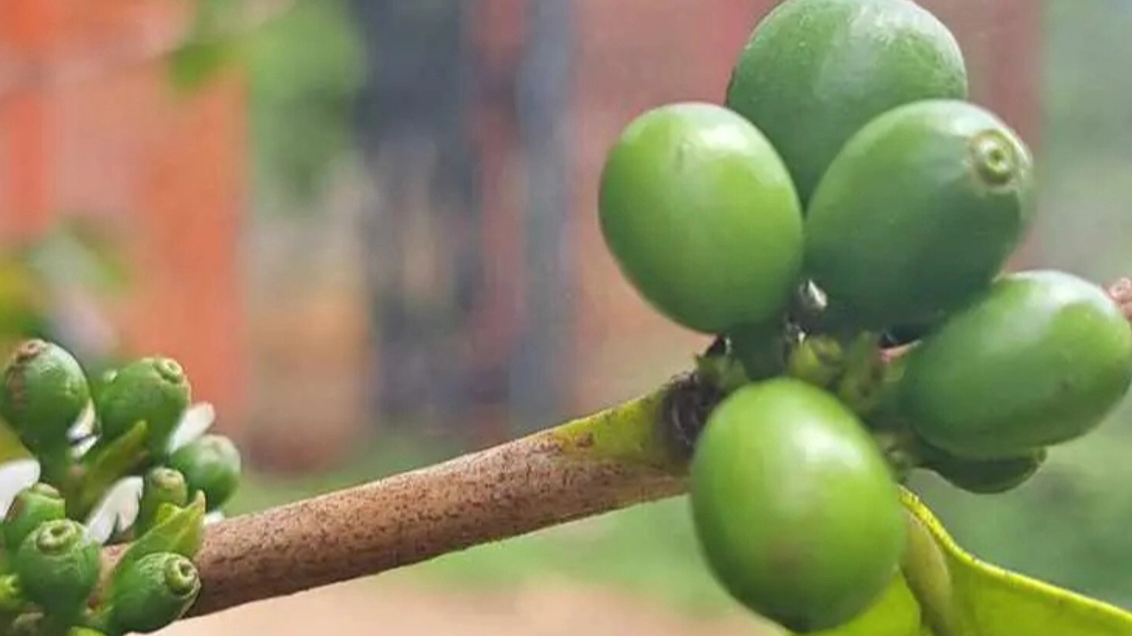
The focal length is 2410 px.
Looking at this photo, what's the depth of the green coffee cherry seen at <795, 504>? Tell me briefly.
That's 12.9 cm.

Looking at this photo, what's the depth of the cluster of green coffee cherries seen at <853, 284>? Tell me briefly.
That's 14.5 cm.

Looking at this photo, what's the depth of pixel <822, 39>? Tell me briefly.
That's 15.4 cm.

Looking at this photo, what's the depth of pixel <550, 470>? Tell me briefly.
That's 14.2 cm.

